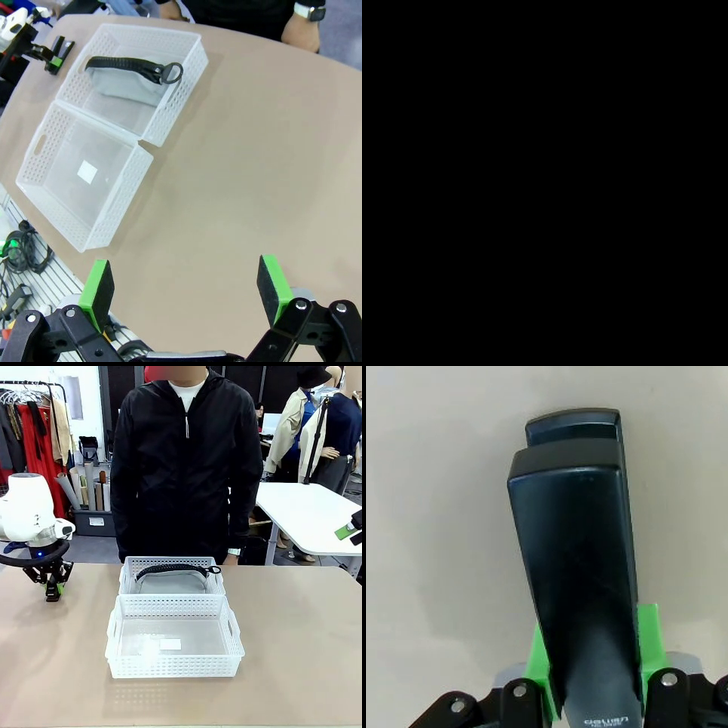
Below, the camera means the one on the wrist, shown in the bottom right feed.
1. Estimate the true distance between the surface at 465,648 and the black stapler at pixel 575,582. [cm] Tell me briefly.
Just about 9.7cm.
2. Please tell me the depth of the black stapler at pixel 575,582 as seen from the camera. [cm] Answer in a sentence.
It's 10.7cm away.
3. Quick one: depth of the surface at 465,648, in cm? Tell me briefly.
18.5cm, roughly.
